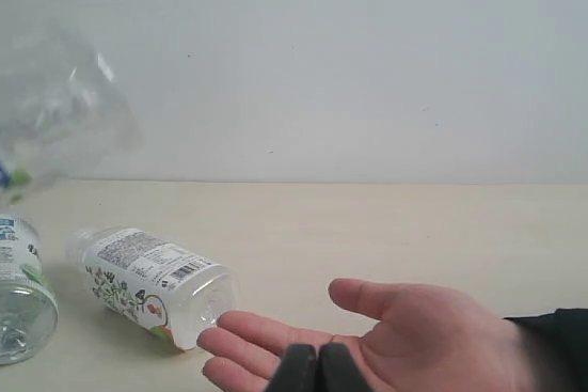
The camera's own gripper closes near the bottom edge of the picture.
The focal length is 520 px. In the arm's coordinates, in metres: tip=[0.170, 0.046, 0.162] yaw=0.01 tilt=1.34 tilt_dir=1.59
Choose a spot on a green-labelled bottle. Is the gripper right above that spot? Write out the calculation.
Green-labelled bottle: pixel (6, 300)
Going straight down, the gripper lands: below the picture
Offset right in the picture: about -0.229 m
Offset up in the picture: about 0.215 m
Picture right, in the arm's axes = (cos(yaw), sin(yaw)) = (cos(0.01), sin(0.01)) = (1.000, 0.010)
Picture up, in the arm's axes = (-sin(yaw), cos(yaw)) = (-0.010, 1.000)
Move = offset right * picture right + offset up * picture up = -0.229 * (1.000, 0.010) + 0.215 * (-0.010, 1.000) = (-0.231, 0.213) m
Target = tip + move = (0.170, 0.046) + (-0.231, 0.213) = (-0.061, 0.259) m
Distance to move = sqrt((-0.231)^2 + 0.213^2) = 0.314 m
Lined up (within 0.02 m)? 0.314 >= 0.02, so no
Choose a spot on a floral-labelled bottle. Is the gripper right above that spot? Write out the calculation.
Floral-labelled bottle: pixel (151, 282)
Going straight down, the gripper lands: below the picture
Offset right in the picture: about -0.124 m
Offset up in the picture: about 0.217 m
Picture right, in the arm's axes = (cos(yaw), sin(yaw)) = (cos(0.01), sin(0.01)) = (1.000, 0.010)
Picture up, in the arm's axes = (-sin(yaw), cos(yaw)) = (-0.010, 1.000)
Move = offset right * picture right + offset up * picture up = -0.124 * (1.000, 0.010) + 0.217 * (-0.010, 1.000) = (-0.126, 0.216) m
Target = tip + move = (0.170, 0.046) + (-0.126, 0.216) = (0.044, 0.262) m
Distance to move = sqrt((-0.126)^2 + 0.216^2) = 0.250 m
Lined up (within 0.02 m)? 0.250 >= 0.02, so no
